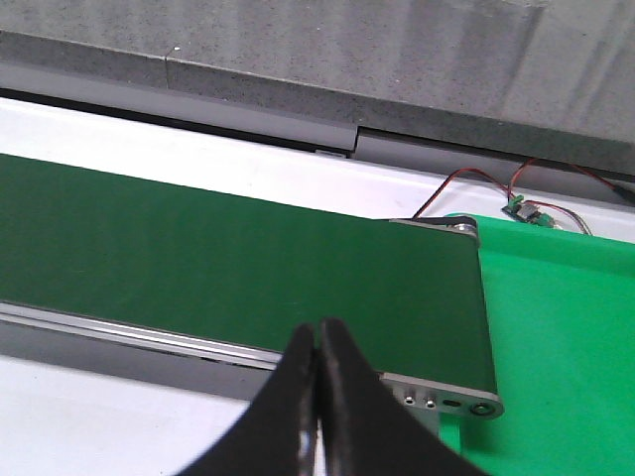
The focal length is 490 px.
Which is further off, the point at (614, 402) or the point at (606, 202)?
The point at (606, 202)

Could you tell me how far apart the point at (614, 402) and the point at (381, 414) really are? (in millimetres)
403 millimeters

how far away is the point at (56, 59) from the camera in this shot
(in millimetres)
564 millimeters

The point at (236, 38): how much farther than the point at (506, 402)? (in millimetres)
224 millimeters

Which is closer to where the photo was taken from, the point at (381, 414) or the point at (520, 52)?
The point at (381, 414)

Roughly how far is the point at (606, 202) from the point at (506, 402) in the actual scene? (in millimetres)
332 millimeters

